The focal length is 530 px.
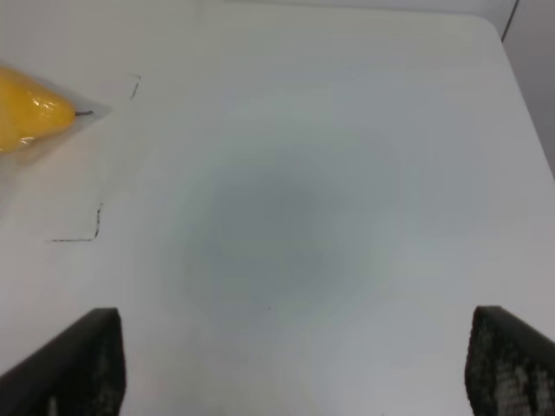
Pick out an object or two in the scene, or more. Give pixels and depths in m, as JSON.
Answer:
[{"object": "pear", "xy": [29, 117], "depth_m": 0.496}]

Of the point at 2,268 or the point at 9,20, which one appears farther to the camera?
the point at 9,20

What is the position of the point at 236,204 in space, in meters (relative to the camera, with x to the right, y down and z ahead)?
(-0.040, -0.004, 0.483)

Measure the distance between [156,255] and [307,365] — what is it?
0.15 metres

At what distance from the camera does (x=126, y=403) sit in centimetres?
36.5

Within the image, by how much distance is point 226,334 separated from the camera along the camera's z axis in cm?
40.0

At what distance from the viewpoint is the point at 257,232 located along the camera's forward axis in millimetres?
463

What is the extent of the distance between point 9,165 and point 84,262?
14.2 cm

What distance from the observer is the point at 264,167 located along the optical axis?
1.687 feet

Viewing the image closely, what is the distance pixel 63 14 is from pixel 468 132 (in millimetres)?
510

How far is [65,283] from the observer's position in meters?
0.42

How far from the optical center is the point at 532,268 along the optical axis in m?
0.45

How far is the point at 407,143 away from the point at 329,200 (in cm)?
11.6

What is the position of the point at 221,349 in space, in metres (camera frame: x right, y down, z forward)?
(-0.043, 0.104, 0.392)

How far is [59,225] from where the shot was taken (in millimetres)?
459

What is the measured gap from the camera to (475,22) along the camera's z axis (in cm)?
70.0

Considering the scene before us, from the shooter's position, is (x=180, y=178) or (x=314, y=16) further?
(x=314, y=16)
